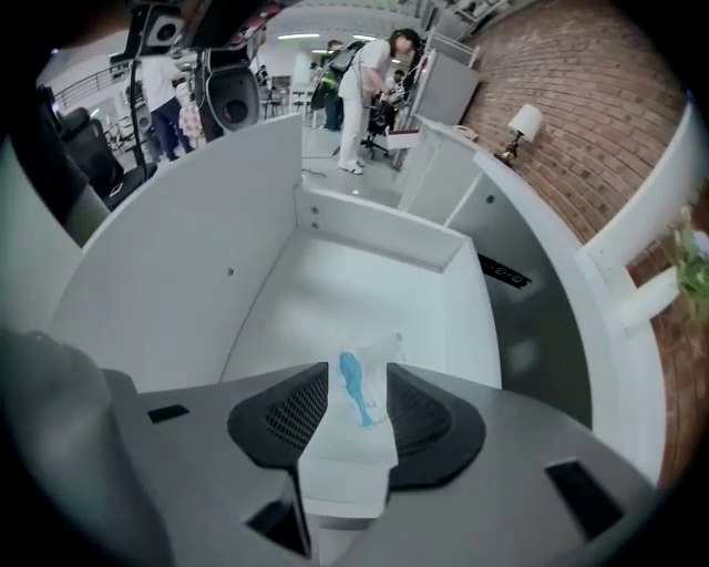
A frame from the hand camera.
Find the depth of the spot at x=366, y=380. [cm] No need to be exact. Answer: About 19 cm
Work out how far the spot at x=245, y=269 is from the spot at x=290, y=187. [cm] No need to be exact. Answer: About 14 cm
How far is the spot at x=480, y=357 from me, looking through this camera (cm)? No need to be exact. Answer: About 16 cm
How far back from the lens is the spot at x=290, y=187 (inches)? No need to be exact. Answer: About 9 in
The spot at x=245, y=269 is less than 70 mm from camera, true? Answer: No
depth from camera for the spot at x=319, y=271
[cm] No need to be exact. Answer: About 26 cm
